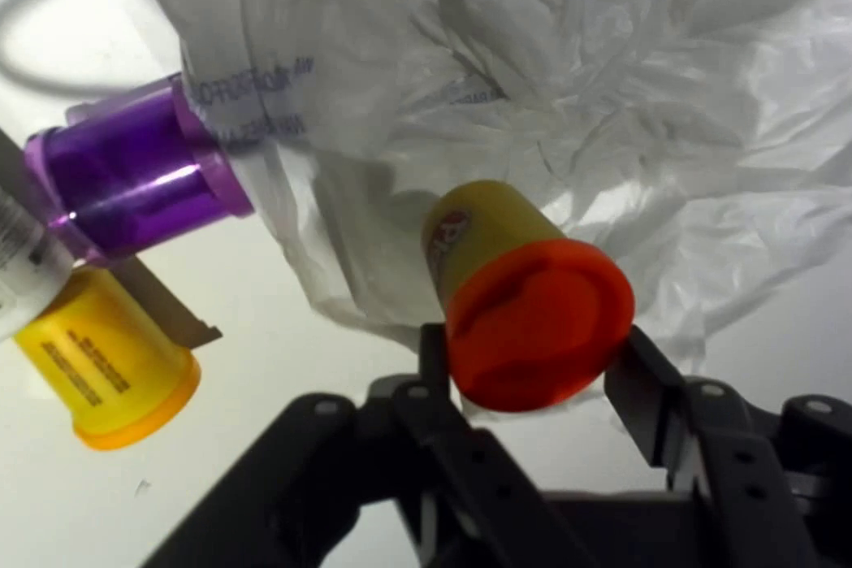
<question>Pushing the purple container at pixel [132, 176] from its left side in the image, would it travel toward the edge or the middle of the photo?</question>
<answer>the middle</answer>
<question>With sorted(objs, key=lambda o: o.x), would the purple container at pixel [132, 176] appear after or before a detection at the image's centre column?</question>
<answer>before</answer>
